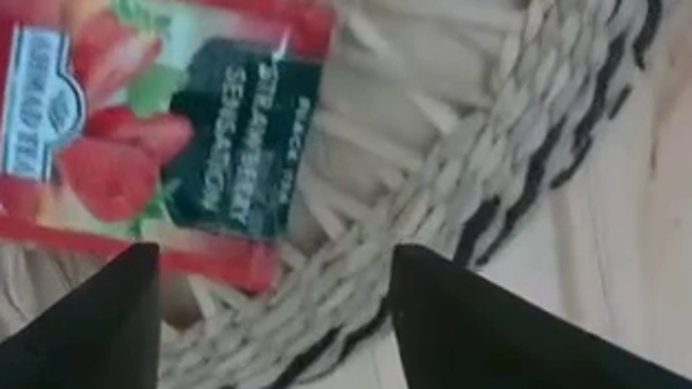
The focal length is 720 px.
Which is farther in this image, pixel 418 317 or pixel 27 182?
pixel 27 182

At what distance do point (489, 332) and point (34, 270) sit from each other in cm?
11.4

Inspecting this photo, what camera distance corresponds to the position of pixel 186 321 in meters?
0.165

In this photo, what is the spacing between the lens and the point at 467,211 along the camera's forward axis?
16.7 cm

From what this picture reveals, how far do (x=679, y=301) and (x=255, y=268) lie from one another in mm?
102

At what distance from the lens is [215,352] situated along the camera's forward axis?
168 millimetres

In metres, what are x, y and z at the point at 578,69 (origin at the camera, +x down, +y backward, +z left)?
(-0.027, -0.161, -0.048)

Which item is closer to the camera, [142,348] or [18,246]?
[142,348]

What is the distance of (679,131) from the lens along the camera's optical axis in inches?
6.95

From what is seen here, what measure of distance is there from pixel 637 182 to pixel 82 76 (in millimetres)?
127

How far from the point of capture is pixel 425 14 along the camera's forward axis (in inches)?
6.10

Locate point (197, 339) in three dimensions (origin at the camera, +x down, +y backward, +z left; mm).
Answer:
(34, -166, 35)

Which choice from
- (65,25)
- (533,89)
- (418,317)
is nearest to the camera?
(418,317)

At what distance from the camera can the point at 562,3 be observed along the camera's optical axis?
157mm

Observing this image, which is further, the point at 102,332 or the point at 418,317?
the point at 418,317

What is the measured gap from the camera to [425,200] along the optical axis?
165 mm

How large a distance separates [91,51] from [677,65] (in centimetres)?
12.7

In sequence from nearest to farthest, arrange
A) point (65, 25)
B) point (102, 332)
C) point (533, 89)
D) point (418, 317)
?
1. point (102, 332)
2. point (418, 317)
3. point (65, 25)
4. point (533, 89)

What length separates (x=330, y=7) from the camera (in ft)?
0.496

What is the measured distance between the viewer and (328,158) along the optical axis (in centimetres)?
16.0

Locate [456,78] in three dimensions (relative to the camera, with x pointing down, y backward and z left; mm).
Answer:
(-25, -159, -23)

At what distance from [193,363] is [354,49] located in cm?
8.1
